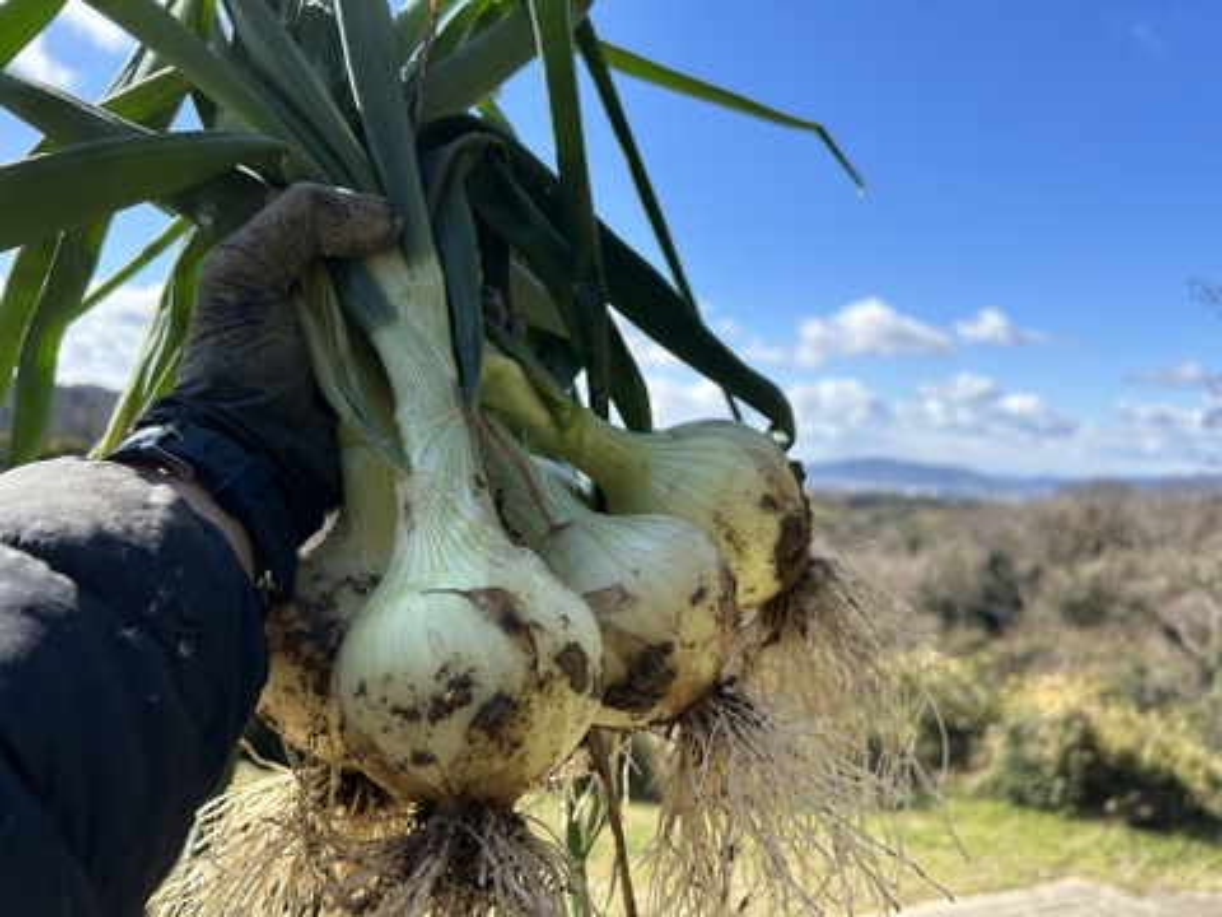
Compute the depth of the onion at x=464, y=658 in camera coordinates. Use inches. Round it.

24

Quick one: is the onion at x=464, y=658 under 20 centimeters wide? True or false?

true

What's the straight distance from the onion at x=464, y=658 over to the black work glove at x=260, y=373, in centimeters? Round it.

16

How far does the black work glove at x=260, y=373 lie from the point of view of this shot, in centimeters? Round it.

69

